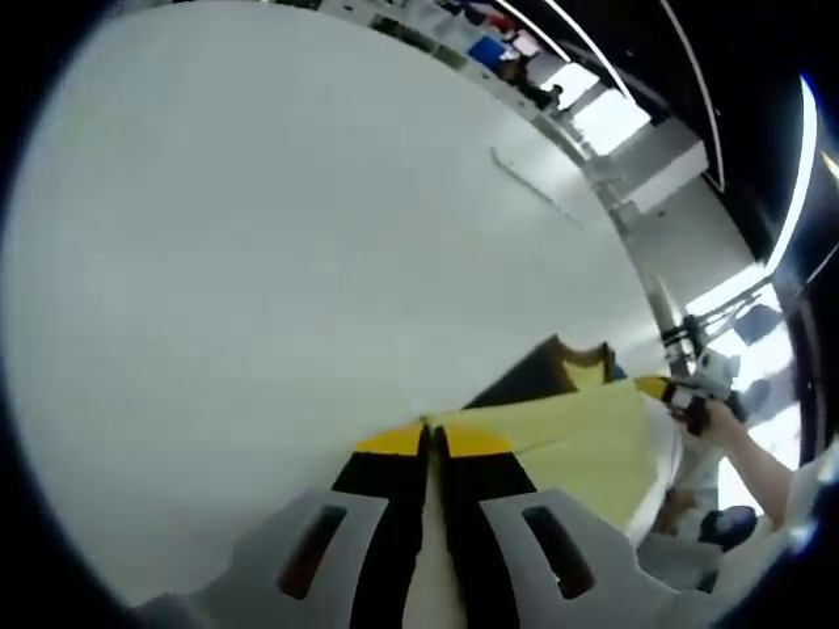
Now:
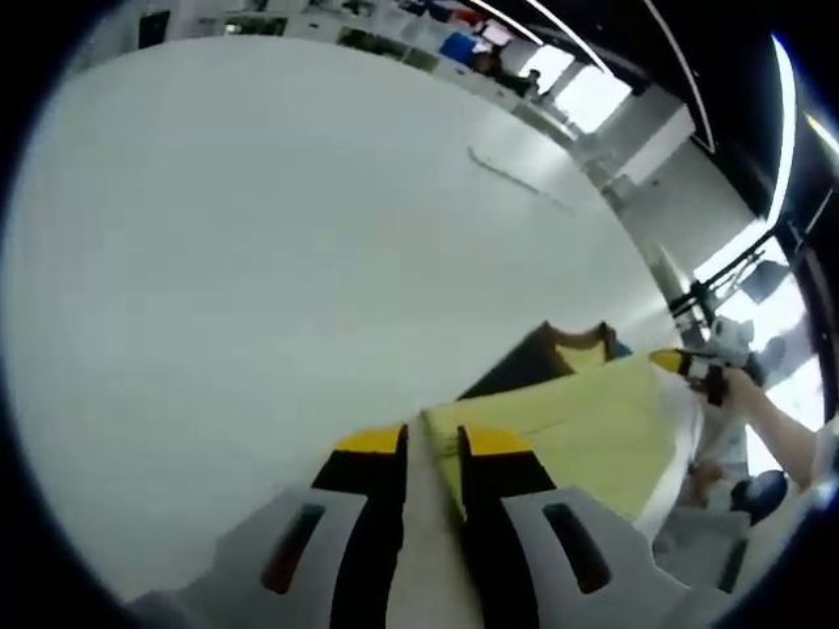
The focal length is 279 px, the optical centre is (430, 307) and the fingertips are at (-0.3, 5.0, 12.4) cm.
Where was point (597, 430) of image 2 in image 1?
[591, 450]
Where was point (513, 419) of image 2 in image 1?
[514, 433]
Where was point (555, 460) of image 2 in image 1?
[550, 474]
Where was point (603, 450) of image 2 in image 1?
[595, 471]
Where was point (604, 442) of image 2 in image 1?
[597, 463]
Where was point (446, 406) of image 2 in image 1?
[452, 414]
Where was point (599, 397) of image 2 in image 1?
[595, 417]
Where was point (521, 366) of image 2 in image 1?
[528, 378]
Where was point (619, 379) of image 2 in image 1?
[613, 400]
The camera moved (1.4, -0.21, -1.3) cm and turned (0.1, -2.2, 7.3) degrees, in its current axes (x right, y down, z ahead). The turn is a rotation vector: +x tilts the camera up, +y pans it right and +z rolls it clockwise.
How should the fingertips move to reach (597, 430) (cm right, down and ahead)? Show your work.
In image 1: (591, 450)
Lens distortion: too large to triangulate
Depth by eye ~ 19.2 cm
Right of the camera ~ 14.4 cm
Down from the camera ~ 10.6 cm
Offset = (right, down, depth) - fingertips = (14.4, 10.6, 19.2) - (-0.3, 5.0, 12.4) = (14.7, 5.6, 6.8) cm
Between the fingers? no
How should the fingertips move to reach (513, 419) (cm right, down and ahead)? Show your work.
In image 1: (514, 433)
Lens distortion: too large to triangulate
Depth by eye ~ 15.3 cm
Right of the camera ~ 5.0 cm
Down from the camera ~ 6.7 cm
Offset = (right, down, depth) - fingertips = (5.0, 6.7, 15.3) - (-0.3, 5.0, 12.4) = (5.3, 1.7, 2.9) cm
Between the fingers? no
